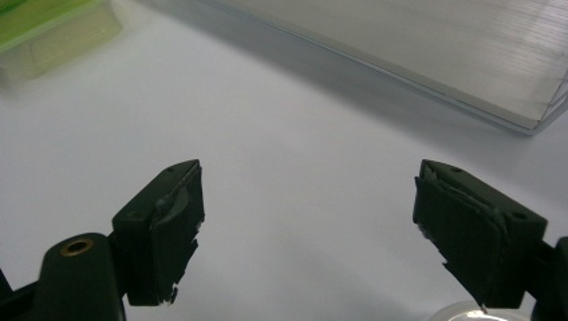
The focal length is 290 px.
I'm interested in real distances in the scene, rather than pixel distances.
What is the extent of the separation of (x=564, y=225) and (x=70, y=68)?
0.449 metres

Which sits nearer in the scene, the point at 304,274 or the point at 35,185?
the point at 304,274

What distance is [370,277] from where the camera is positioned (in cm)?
17.5

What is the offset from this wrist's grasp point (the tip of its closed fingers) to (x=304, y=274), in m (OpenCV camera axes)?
(0.005, 0.063, 0.070)

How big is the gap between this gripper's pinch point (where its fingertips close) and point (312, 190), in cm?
9.8

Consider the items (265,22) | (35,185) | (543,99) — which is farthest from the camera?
(265,22)

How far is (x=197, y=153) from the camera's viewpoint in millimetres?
240

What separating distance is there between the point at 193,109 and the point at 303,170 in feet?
0.396

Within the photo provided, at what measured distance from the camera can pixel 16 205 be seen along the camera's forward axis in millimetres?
242

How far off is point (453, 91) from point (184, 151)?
0.217 meters

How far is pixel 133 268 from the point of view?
0.219 ft

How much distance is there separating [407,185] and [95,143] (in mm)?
265

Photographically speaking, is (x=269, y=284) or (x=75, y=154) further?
(x=75, y=154)

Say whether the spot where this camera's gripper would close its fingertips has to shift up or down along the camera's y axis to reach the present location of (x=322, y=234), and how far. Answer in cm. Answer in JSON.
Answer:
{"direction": "down", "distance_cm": 4.1}

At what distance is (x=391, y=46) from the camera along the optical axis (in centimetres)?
24.5

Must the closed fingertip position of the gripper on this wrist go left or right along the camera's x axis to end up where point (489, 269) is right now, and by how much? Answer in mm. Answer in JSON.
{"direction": "right", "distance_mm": 39}

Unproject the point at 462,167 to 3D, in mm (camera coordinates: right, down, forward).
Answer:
(124, 5, 199)

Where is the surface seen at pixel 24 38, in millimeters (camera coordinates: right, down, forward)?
(-314, -150, 352)

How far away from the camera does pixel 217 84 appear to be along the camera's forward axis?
0.274 metres

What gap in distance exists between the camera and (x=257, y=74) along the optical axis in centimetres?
27.3

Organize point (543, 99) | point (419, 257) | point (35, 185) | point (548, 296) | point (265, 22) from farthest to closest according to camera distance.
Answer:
1. point (265, 22)
2. point (35, 185)
3. point (543, 99)
4. point (419, 257)
5. point (548, 296)

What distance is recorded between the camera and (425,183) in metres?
0.089

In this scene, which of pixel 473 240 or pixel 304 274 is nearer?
pixel 473 240

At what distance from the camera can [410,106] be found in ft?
0.754

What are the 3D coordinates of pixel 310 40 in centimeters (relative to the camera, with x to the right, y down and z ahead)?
(2.6, -11.5, 27.6)

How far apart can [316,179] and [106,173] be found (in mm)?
177
